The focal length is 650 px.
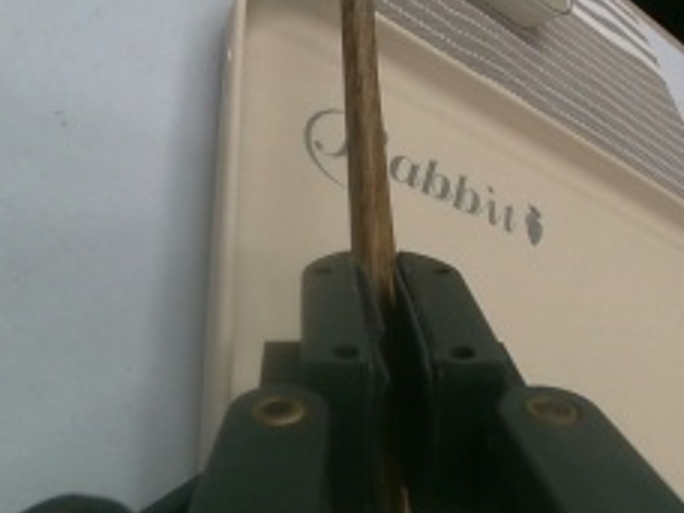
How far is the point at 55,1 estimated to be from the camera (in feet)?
0.488

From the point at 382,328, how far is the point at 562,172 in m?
0.199

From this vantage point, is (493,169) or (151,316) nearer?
(151,316)

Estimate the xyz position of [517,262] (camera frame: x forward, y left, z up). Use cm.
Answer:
(21.4, -5.6, -0.2)

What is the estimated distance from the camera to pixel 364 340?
80 millimetres

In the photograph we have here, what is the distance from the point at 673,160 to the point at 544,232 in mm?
193

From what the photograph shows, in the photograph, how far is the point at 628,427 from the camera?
208 mm

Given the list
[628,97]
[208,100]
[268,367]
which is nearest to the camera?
[268,367]

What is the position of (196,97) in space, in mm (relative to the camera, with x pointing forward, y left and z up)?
(161, 36, 40)

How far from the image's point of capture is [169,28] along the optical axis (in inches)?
6.60

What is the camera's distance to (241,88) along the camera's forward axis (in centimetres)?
16.9

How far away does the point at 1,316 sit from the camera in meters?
0.107

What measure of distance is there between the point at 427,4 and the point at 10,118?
0.200 m

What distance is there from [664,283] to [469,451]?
236mm

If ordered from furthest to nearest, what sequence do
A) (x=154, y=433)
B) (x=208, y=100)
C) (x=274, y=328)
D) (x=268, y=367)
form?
1. (x=208, y=100)
2. (x=274, y=328)
3. (x=154, y=433)
4. (x=268, y=367)

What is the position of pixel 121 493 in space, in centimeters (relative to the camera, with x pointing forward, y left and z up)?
(10.5, 3.7, -3.9)

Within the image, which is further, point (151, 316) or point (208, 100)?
point (208, 100)

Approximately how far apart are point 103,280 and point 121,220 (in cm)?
1.5

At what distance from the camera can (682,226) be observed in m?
0.317

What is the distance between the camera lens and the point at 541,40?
34.5cm

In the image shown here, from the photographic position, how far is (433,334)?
0.081m

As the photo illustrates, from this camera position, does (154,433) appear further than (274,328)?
No

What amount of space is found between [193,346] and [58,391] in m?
0.028
